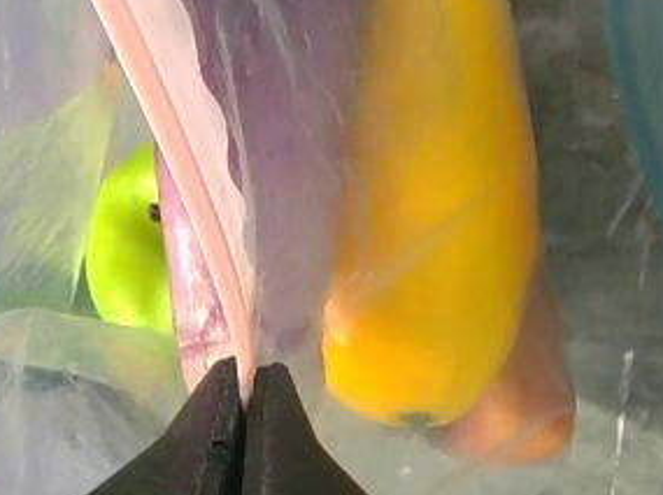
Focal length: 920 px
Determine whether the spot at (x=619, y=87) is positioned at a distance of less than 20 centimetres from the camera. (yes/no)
No
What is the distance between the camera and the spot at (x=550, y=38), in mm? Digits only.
292
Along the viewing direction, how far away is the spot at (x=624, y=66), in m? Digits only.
0.268
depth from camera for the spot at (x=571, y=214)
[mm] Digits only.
302
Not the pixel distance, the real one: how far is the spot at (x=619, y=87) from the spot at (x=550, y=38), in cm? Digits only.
3.6
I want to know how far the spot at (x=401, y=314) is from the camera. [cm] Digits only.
21.2
